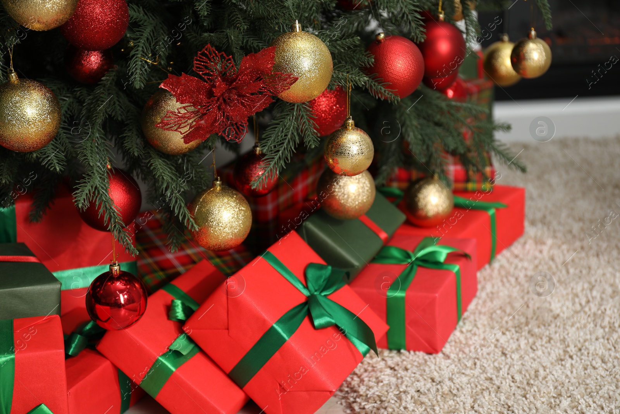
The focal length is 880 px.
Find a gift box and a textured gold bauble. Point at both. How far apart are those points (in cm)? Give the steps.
Gift box: pixel (482, 221), depth ≈ 136.8 cm
Textured gold bauble: pixel (302, 64), depth ≈ 92.3 cm
Offset across the image ≈ 32.6 cm
Depth offset = 136.8 - 92.3 = 44.5 cm
Straight-line distance = √(offset across the image² + depth offset²) = √(32.6² + 44.5²) = 55.2 cm
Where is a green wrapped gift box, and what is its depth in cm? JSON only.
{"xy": [352, 234], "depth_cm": 121.8}
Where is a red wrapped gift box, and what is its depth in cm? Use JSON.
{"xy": [420, 295], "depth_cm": 112.7}
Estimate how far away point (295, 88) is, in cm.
93.4
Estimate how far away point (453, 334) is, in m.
1.176
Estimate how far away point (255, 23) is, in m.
1.015
